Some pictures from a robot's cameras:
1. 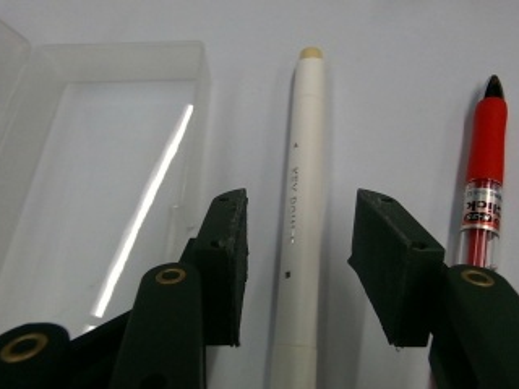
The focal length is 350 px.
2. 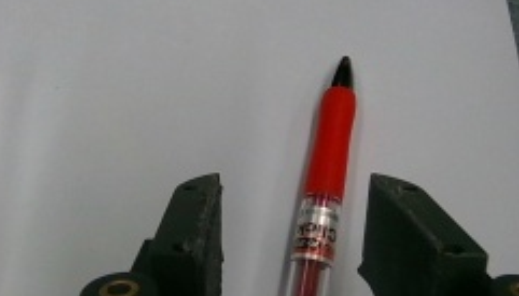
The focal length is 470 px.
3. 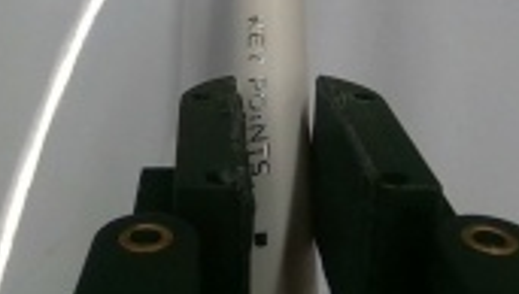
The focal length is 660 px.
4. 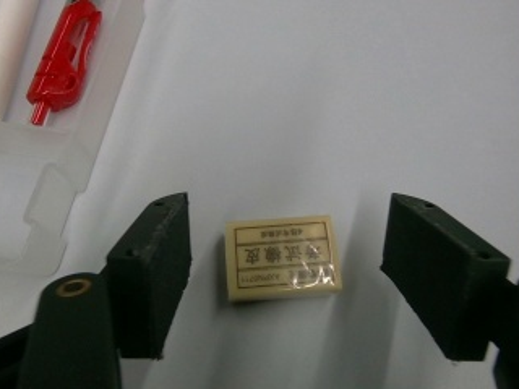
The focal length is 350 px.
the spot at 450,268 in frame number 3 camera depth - 2.6 in
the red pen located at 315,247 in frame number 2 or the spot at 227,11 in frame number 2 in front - the red pen located at 315,247 in frame number 2
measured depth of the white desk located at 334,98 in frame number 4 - 5.5 in
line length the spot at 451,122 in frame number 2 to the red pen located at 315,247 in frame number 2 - 2.7 in
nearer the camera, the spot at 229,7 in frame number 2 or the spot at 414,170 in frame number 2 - the spot at 414,170 in frame number 2
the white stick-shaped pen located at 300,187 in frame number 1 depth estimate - 4.9 in
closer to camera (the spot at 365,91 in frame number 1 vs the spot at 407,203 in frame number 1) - the spot at 407,203 in frame number 1
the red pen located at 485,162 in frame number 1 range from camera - 4.8 in
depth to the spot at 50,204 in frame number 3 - 6.5 in
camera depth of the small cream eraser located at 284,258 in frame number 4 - 4.1 in
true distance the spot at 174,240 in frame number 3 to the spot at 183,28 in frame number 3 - 4.7 in
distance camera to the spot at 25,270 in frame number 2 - 5.1 in
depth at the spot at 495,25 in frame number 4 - 6.2 in
